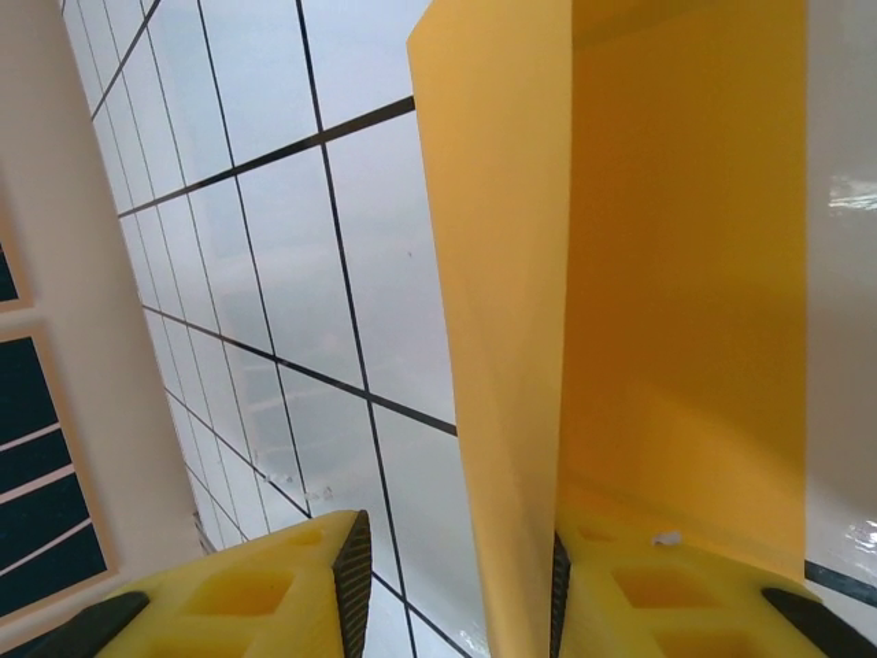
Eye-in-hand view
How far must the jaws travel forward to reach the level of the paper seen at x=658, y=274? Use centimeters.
Roughly 3.2 cm.
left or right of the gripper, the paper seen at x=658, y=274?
Easy: right.
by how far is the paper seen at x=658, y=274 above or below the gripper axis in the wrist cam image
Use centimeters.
Should be 3.6 cm up.
